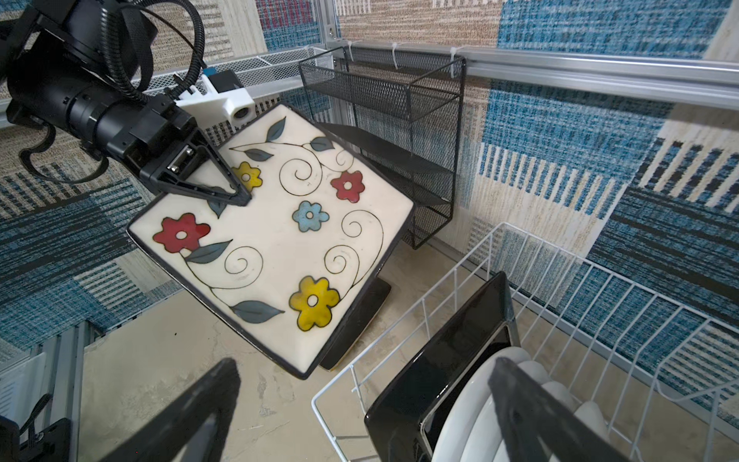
the spot at (170, 40) depth: 491 mm
the spot at (266, 149) distance from viewpoint: 304 mm
estimated 3D distance, the spot at (652, 66) to the spot at (266, 149): 405 mm
depth order the spot at (260, 365) vs the spot at (599, 149) - farther: the spot at (260, 365)
depth reading for the spot at (438, 105): 398 mm
distance the spot at (438, 105) to the spot at (599, 149): 226 mm
lens-to-spot at (652, 66) distance: 255 mm
